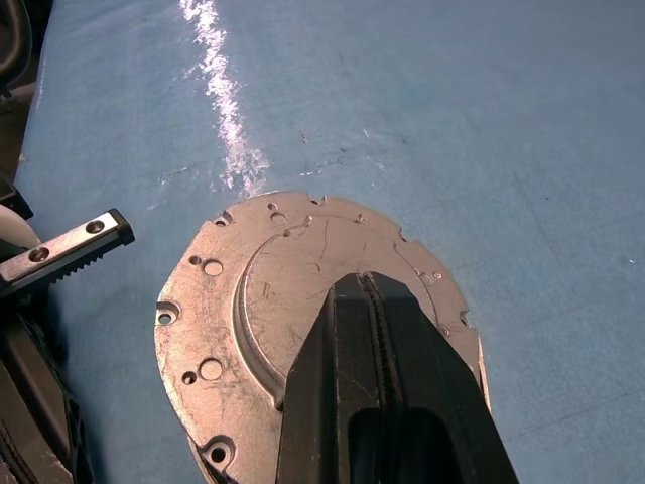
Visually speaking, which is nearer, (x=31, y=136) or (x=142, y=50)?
(x=31, y=136)

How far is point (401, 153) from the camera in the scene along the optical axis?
0.24 m

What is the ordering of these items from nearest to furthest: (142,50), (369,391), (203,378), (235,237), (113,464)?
(369,391)
(203,378)
(235,237)
(113,464)
(142,50)

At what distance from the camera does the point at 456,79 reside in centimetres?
27.7

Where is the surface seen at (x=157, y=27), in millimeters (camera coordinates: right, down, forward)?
(-132, -177, 327)

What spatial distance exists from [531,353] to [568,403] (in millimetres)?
22

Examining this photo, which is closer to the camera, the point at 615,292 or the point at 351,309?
the point at 351,309

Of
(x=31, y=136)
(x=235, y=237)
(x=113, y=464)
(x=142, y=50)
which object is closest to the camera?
(x=235, y=237)

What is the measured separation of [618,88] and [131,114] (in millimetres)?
324

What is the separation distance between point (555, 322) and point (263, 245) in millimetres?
141

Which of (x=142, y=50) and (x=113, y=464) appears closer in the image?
(x=113, y=464)

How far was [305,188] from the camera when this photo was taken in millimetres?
225

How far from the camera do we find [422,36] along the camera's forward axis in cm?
30.8

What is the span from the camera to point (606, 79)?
10.46 inches

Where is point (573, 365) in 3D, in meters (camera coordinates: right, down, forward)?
(0.107, 0.052, 0.165)

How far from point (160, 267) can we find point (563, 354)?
0.19m

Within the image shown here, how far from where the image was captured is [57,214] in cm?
21.8

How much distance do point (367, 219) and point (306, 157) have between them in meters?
0.12

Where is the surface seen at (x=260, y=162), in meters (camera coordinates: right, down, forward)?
(-0.033, -0.047, 0.236)

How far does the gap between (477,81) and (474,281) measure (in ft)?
0.53

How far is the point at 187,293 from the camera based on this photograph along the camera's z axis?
4.05 inches

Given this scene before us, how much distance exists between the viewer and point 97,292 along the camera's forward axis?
0.621 feet

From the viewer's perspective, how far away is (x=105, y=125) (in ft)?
0.85
